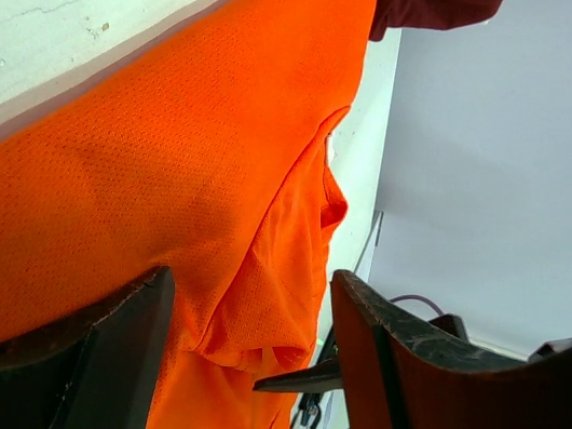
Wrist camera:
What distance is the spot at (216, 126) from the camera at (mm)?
139 millimeters
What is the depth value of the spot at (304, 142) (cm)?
21 centimeters
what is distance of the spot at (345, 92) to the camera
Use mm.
232 millimeters
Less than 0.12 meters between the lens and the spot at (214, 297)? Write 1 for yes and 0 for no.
0
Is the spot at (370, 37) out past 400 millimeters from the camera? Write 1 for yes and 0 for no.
0
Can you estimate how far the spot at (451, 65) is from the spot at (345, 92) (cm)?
42 centimeters
